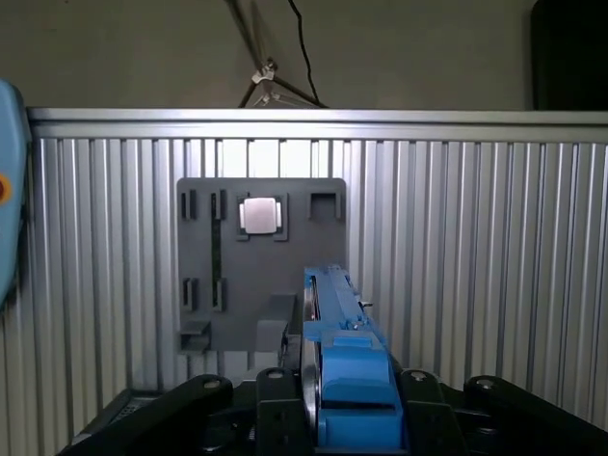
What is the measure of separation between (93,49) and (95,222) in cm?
107.5

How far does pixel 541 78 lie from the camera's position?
1.17m

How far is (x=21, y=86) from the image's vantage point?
4.170 ft

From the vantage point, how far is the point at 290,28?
124.0 centimetres

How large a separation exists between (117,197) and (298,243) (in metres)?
0.23

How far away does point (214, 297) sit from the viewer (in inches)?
18.24

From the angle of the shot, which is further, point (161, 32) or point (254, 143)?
point (161, 32)

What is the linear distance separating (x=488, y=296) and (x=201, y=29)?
1209mm

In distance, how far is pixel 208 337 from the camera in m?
0.46

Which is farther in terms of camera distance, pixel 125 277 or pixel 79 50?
pixel 79 50

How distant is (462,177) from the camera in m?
0.47

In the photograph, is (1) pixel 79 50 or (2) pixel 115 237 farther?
(1) pixel 79 50

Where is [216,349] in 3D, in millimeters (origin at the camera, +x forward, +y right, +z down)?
(472, -109, 152)

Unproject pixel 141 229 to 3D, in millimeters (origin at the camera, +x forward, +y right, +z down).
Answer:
(473, -203, 2)

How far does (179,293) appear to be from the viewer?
45.1cm

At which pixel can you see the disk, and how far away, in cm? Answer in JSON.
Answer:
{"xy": [309, 374], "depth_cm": 11.9}

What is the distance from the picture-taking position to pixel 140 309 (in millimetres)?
476

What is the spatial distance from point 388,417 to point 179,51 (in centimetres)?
138.2
